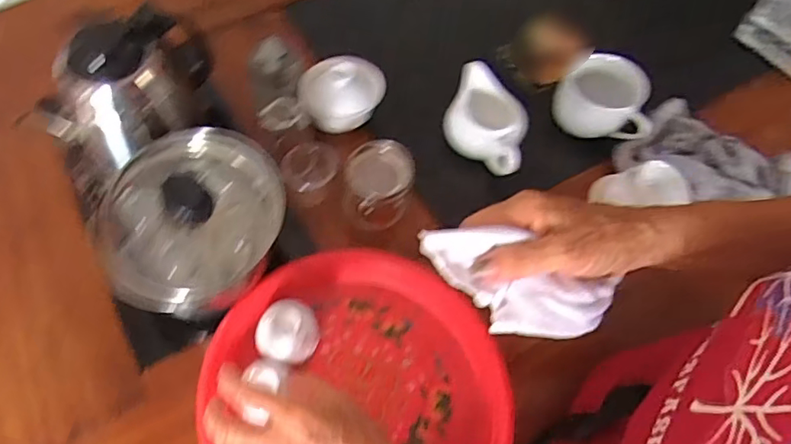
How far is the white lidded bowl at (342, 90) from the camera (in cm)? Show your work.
Edge pixels: (298, 90), (386, 90)
Physical size ≈ 9.6 cm
Size in pixels = 386 − 298 = 88 px
Focal length ≈ 560 px
Distance from the camera = focal length × physical size ÷ size in pixels = 560 × 9.6 ÷ 88 = 61.1 cm
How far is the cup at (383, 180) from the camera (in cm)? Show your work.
Edge pixels: (380, 139), (380, 231)
Physical size ≈ 9.2 cm
Size in pixels = 231 − 139 = 92 px
Distance from the camera = focal length × physical size ÷ size in pixels = 560 × 9.2 ÷ 92 = 56.0 cm
